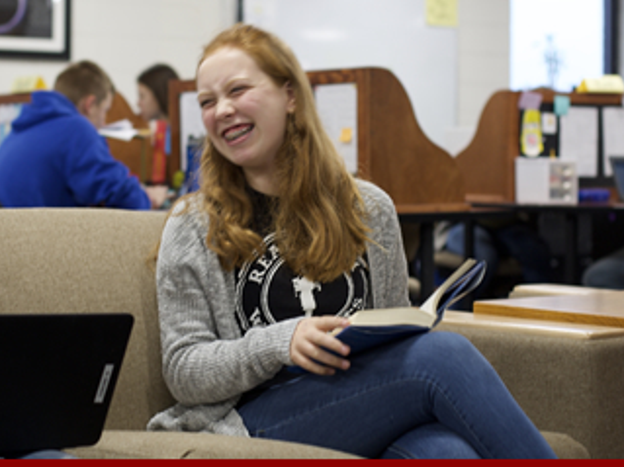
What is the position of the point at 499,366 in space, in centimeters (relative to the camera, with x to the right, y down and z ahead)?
(33, 23, 193)

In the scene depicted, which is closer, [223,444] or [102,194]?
[223,444]

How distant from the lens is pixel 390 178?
3303 mm

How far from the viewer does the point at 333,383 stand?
5.17 ft

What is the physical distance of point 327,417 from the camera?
1561mm

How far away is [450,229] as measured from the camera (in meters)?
4.44

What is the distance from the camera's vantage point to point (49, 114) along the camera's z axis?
3.40 meters

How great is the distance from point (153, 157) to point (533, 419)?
122 inches

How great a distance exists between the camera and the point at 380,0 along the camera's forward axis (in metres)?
7.00

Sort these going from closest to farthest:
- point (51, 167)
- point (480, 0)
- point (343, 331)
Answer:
point (343, 331) < point (51, 167) < point (480, 0)

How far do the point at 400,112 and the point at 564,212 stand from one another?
1.32 m

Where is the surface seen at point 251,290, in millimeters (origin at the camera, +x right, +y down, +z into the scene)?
(-94, 87, 1686)

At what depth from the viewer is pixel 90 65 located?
4084mm

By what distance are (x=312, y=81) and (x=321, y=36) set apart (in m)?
3.65

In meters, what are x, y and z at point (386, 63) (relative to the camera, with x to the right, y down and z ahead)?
(0.47, -1.09, 7.03)

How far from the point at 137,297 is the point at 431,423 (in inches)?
21.9

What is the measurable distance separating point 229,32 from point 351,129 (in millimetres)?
1434

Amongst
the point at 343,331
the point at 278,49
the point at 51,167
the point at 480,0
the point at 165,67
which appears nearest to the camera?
the point at 343,331

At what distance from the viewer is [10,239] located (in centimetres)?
176

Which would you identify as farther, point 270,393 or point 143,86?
point 143,86

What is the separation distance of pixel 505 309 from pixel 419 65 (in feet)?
17.1

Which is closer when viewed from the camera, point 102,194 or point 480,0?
point 102,194

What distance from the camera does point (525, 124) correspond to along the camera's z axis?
14.8 ft
